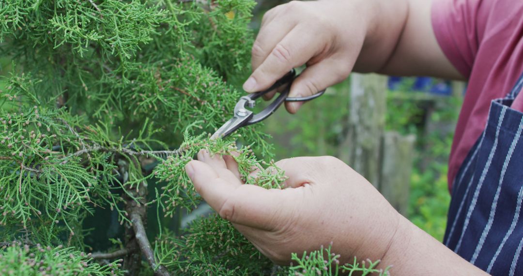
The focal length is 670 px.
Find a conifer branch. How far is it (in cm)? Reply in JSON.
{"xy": [124, 151], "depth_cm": 63.5}
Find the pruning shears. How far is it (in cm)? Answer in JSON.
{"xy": [267, 112], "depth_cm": 67.8}
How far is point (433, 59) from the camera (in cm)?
83.3
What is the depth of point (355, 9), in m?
0.737
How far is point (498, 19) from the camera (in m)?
0.745
